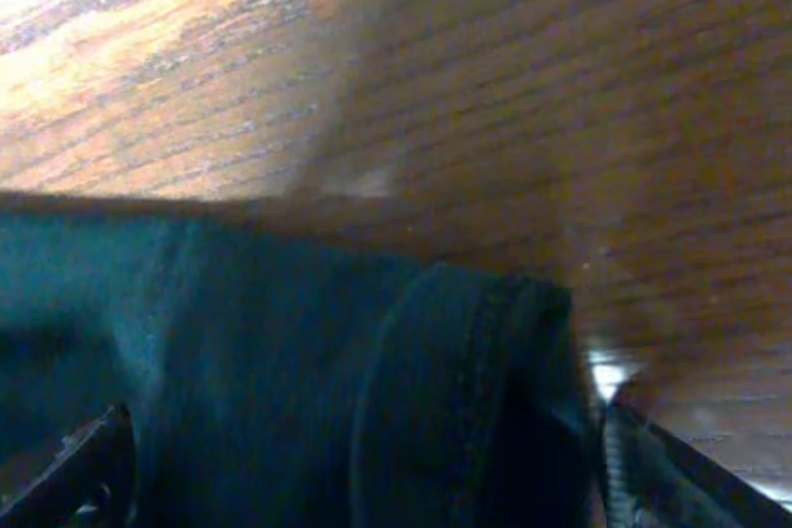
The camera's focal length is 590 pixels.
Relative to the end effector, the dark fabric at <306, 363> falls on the left.
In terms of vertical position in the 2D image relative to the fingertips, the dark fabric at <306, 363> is further up.
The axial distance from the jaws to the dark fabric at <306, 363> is 2 centimetres.
